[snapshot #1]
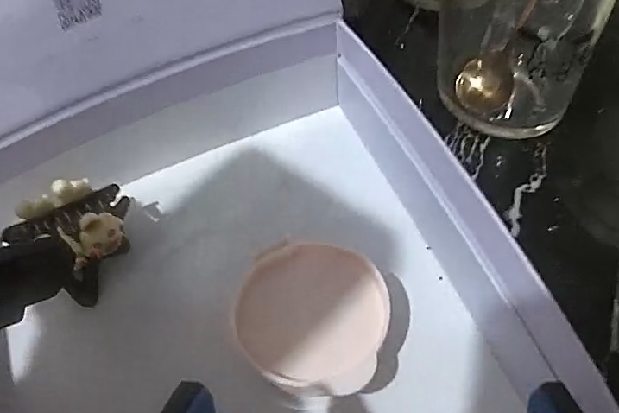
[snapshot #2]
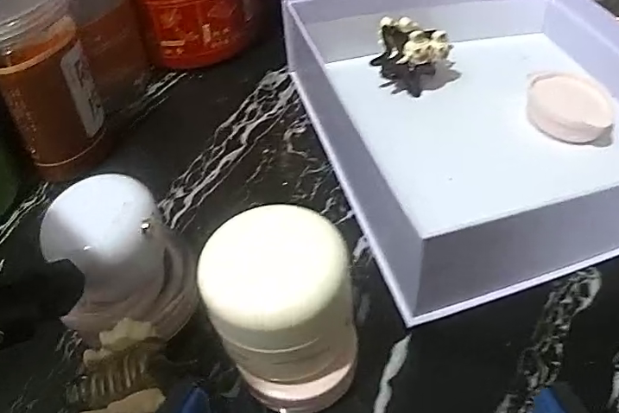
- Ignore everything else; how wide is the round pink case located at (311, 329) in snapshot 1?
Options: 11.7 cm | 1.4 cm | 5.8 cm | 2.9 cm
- 5.8 cm
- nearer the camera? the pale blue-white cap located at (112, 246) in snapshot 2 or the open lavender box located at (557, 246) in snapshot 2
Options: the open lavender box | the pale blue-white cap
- the pale blue-white cap
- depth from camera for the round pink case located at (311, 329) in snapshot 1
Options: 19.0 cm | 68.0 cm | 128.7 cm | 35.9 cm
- 19.0 cm
